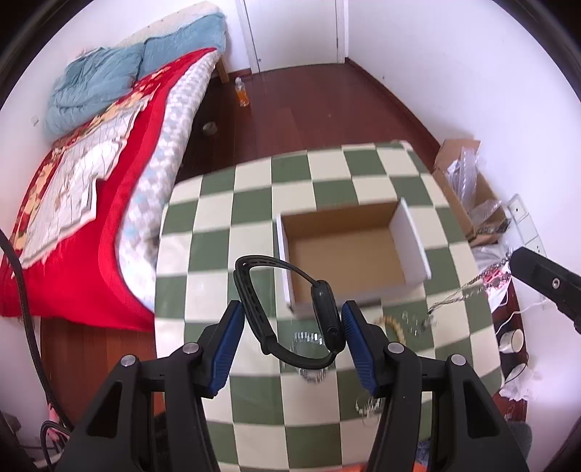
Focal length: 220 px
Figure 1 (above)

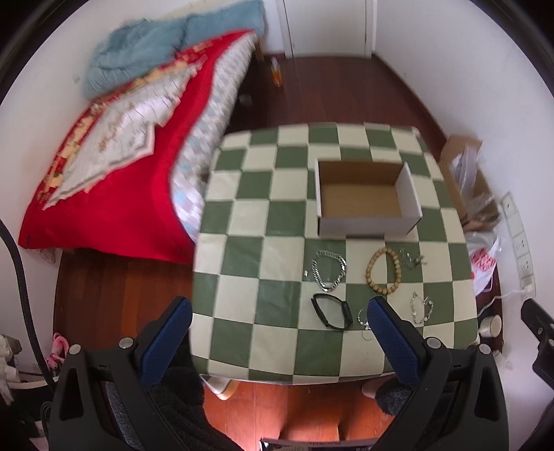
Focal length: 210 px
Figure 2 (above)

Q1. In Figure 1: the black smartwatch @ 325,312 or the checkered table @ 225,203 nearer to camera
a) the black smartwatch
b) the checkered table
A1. a) the black smartwatch

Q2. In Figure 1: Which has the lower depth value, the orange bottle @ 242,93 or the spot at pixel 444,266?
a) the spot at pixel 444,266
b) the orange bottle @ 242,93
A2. a) the spot at pixel 444,266

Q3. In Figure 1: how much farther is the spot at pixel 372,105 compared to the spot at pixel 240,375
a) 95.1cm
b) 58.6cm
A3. a) 95.1cm

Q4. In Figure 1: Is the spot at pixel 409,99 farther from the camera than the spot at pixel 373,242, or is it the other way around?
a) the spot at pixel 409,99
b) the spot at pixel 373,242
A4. a) the spot at pixel 409,99

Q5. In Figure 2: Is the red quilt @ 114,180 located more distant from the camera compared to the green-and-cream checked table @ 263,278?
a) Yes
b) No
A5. a) Yes

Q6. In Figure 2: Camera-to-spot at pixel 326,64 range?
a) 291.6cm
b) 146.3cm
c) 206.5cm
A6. b) 146.3cm

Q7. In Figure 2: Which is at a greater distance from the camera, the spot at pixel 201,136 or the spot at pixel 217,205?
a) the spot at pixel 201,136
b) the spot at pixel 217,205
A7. a) the spot at pixel 201,136

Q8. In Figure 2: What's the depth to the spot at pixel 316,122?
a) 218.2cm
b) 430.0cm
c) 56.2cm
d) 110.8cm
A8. d) 110.8cm

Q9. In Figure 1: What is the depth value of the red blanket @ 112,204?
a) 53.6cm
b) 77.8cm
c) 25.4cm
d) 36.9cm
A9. d) 36.9cm

